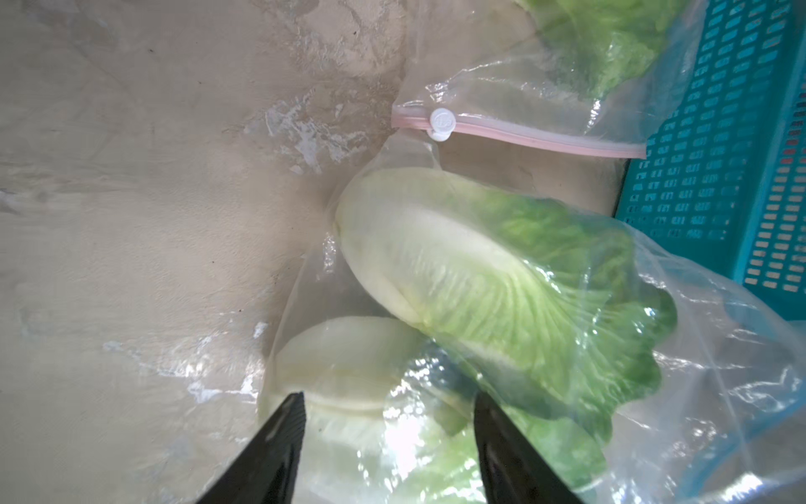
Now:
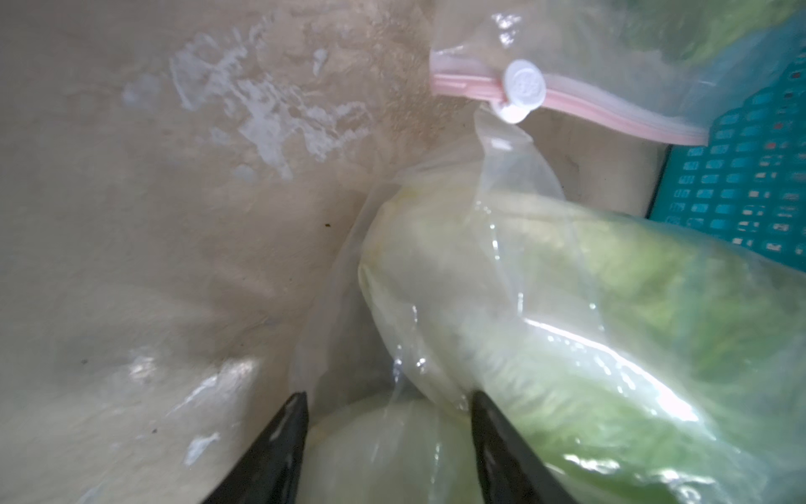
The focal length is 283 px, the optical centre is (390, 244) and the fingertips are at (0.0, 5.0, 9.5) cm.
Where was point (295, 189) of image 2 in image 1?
[323, 179]
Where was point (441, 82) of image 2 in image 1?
[396, 120]
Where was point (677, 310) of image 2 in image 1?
[522, 228]
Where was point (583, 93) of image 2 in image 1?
[492, 124]
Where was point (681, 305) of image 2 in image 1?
[525, 226]
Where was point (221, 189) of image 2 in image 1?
[283, 177]
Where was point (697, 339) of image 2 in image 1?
[539, 246]
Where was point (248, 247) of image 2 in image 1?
[296, 210]
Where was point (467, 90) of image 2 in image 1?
[412, 124]
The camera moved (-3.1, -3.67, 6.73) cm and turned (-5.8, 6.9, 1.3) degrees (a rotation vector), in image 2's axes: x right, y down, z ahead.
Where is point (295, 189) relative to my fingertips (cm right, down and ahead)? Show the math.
Same point in image 1: (323, 179)
Lens distortion: small, but non-square pixels can throw off triangulation
Estimated depth ≈ 10.3 cm
Right of the camera = (x − centre x) × depth / focal length = (295 − 390) × 10.3 / 283 = -3.5 cm
Down from the camera = (y − centre y) × depth / focal length = (189 − 244) × 10.3 / 283 = -2.0 cm
Offset = (right, down, depth) − fingertips = (-3.5, -2.0, 10.3) − (0.0, 5.0, 9.5) = (-3.5, -7.0, 0.8) cm
If I closed now, would that point be between the fingertips? no
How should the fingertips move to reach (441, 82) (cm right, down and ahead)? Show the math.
Same point in image 1: (396, 120)
Lens distortion: small
With the camera's turn undone = (396, 120) rotated by (5.8, -6.9, -1.3) degrees = (358, 84)
Parallax in x = 358 − 441 = -83 px
Pixels from centre = 358 − 390 = -32 px
Depth = (focal length × move right − pixels from centre × move ahead) / parallax = (283 × (-3.1) − (-32) × 6.73) / (-83) = (-877.3 − (-215.36)) / (-83) = -661.94 / (-83) = 8.0 cm
Right of the camera ≈ 1.5 cm
Down from the camera ≈ -4.3 cm
Offset = (right, down, depth) − fingertips = (1.5, -4.3, 8.0) − (0.0, 5.0, 9.5) = (1.5, -9.3, -1.5) cm
If I closed now, would that point be between the fingertips? no
